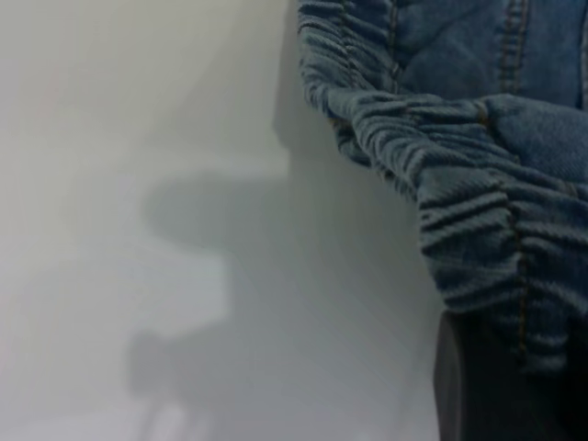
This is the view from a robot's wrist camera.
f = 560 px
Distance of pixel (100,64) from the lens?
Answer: 0.256 m.
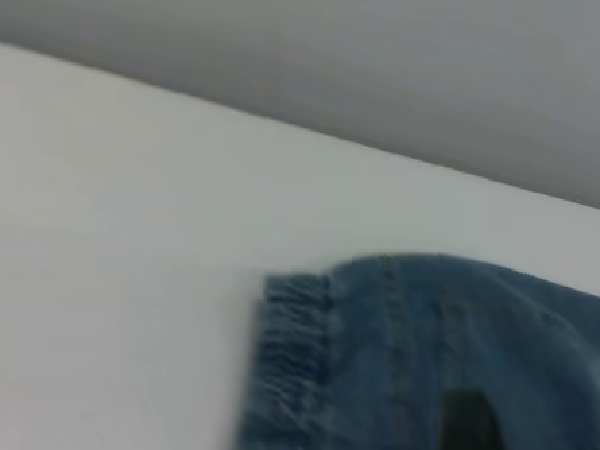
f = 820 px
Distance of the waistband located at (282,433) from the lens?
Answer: 0.470 m.
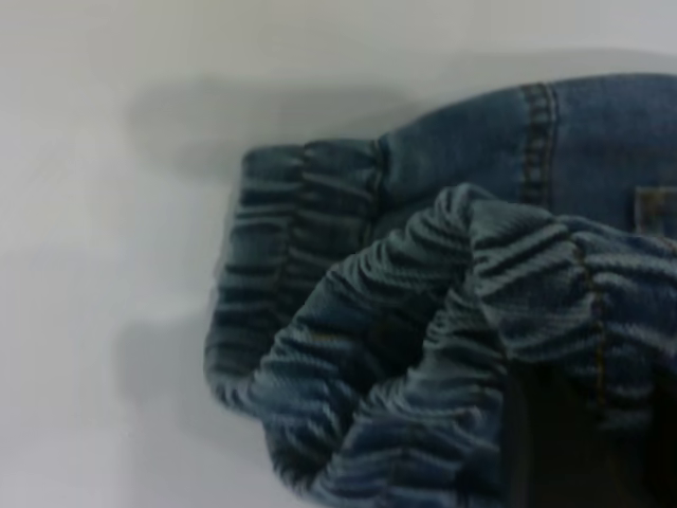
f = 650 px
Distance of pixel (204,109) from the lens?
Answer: 0.227 m.
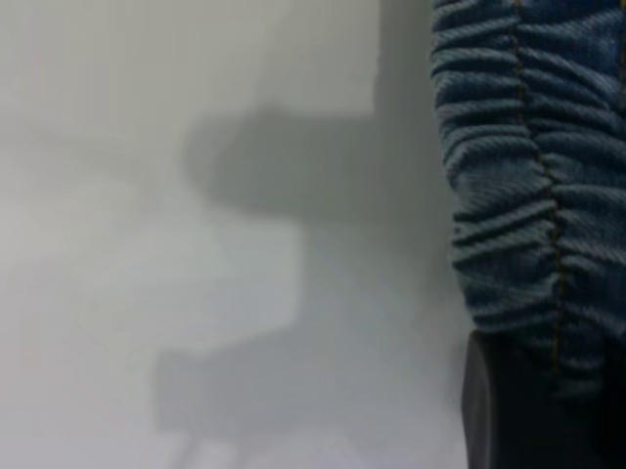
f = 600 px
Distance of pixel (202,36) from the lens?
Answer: 0.184 m.
